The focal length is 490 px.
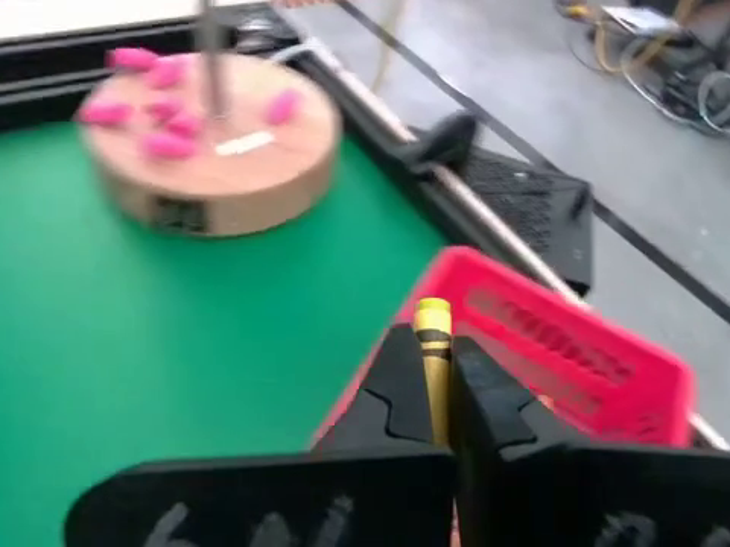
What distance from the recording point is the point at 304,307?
0.873ft

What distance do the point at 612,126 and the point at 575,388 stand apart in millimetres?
2064

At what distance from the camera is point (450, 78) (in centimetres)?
204.2

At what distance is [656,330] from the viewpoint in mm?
1310

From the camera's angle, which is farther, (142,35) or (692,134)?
(692,134)

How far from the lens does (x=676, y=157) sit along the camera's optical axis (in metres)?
1.877

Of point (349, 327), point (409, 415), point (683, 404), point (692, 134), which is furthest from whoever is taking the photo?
point (692, 134)

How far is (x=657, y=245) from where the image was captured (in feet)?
5.058

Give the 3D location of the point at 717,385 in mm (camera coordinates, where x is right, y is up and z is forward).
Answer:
(899, -285, 1216)

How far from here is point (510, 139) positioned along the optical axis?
1819 millimetres

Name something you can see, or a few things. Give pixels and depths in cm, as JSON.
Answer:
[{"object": "red tray", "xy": [564, 357], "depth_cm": 21.7}, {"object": "yellow crayon", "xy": [431, 328], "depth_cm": 10.3}]

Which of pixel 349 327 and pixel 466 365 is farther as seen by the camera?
pixel 349 327

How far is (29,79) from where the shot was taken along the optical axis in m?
0.321

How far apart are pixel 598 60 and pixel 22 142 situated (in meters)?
2.614

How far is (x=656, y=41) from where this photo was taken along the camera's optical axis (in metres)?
2.258

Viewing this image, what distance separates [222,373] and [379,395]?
181 mm

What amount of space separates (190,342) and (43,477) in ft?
0.262

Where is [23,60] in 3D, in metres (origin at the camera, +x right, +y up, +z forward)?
(-0.212, 0.133, 0.315)
